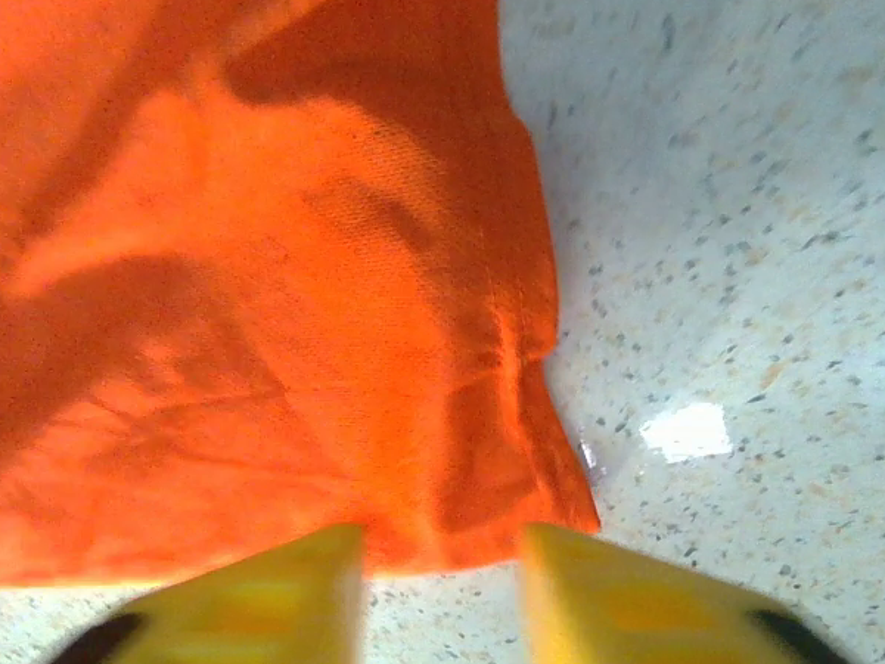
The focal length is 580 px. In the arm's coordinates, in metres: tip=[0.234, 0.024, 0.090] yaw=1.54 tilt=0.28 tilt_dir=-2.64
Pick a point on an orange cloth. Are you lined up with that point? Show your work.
Orange cloth: at (260, 286)
Where the gripper would land: (479, 404)
Offset right in the picture: about -0.063 m
Offset up in the picture: about 0.034 m
Picture right, in the arm's axes = (cos(yaw), sin(yaw)) = (cos(1.54), sin(1.54)) = (0.031, 1.000)
Picture up, in the arm's axes = (-sin(yaw), cos(yaw)) = (-1.000, 0.031)
Move = offset right * picture right + offset up * picture up = -0.063 * (0.031, 1.000) + 0.034 * (-1.000, 0.031) = (-0.036, -0.062) m
Target = tip + move = (0.234, 0.024) + (-0.036, -0.062) = (0.198, -0.038) m
Distance to move = sqrt((-0.036)^2 + (-0.062)^2) = 0.072 m
Lined up (within 0.02 m)? 0.072 >= 0.02, so no
